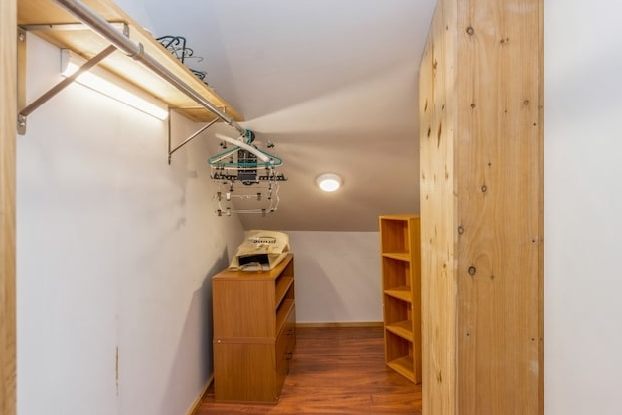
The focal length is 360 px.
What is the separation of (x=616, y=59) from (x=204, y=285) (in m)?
2.45

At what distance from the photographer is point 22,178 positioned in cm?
101

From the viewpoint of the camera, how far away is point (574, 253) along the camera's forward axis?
0.86 m

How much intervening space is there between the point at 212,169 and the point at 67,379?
158cm

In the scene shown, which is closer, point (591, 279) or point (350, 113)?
point (591, 279)

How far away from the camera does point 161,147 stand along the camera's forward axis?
1.90 m

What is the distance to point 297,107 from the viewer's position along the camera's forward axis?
2160 mm

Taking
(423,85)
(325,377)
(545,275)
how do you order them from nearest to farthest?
(545,275) < (423,85) < (325,377)

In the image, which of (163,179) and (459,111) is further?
(163,179)

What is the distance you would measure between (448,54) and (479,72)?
5.5 inches

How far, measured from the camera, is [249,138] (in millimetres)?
2314

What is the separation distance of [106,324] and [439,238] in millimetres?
1317

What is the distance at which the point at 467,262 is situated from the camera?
1059 mm

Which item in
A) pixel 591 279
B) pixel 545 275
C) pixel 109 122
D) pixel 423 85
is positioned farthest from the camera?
pixel 423 85

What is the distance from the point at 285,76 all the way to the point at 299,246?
2.29 meters

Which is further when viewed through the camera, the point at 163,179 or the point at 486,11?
the point at 163,179

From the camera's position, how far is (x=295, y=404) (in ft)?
7.83

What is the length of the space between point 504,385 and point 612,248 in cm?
55

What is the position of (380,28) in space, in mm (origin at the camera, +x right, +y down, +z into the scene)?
(312, -807, 1619)

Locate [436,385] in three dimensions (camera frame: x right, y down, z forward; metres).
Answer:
(0.51, 0.72, 1.46)

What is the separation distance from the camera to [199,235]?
246 cm

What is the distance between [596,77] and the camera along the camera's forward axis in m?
0.77

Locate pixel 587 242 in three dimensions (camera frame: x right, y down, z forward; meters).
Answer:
(0.62, 0.08, 0.80)
